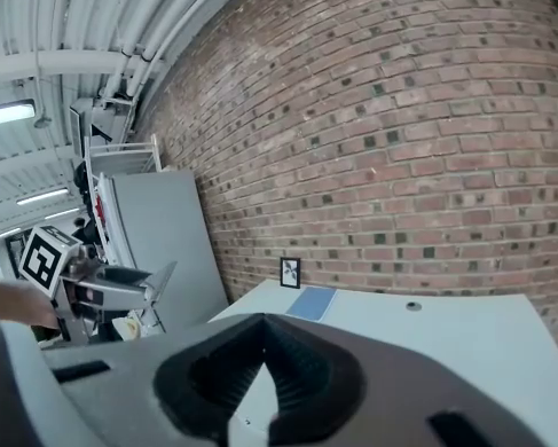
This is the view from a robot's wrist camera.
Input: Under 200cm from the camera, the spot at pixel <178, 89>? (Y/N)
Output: Y
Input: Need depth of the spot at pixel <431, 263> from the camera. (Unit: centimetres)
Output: approximately 50.4cm
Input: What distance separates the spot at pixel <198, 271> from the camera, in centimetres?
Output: approximately 99.2cm
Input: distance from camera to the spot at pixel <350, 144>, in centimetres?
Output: approximately 57.6cm
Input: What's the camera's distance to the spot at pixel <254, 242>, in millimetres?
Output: approximately 950mm
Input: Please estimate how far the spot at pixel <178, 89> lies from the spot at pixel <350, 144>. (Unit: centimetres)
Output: approximately 132.3cm
